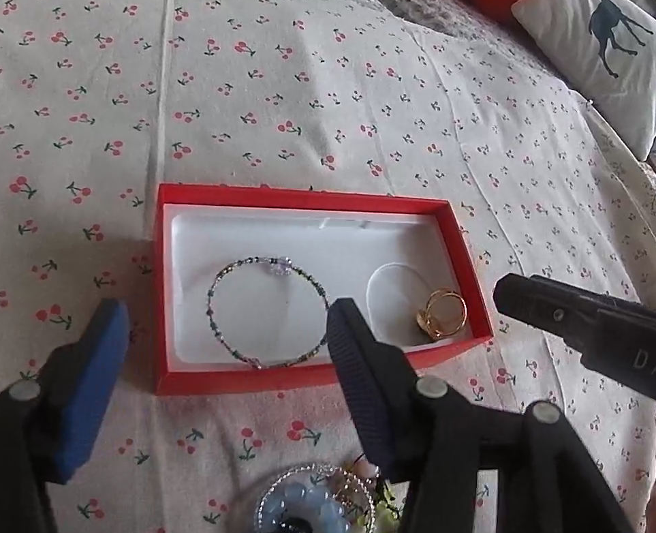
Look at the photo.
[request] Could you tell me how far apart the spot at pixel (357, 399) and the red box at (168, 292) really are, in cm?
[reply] 11.1
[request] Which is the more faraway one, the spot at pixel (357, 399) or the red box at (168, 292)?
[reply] red box at (168, 292)
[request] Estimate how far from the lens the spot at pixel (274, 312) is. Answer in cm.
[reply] 20.2
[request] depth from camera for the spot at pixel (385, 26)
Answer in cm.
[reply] 42.5
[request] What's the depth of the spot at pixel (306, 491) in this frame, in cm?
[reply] 19.5
